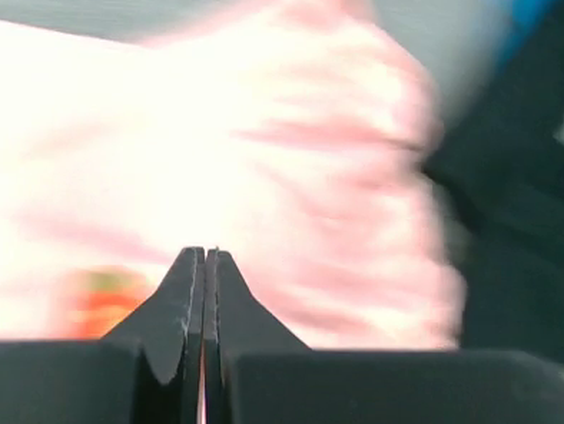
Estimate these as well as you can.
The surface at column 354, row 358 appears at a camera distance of 3.6 centimeters.
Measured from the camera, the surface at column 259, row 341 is 8.6 centimeters away.
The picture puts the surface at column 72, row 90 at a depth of 36.5 centimeters.
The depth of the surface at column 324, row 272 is 35.5 centimeters.
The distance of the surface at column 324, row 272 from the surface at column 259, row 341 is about 27.1 centimeters.
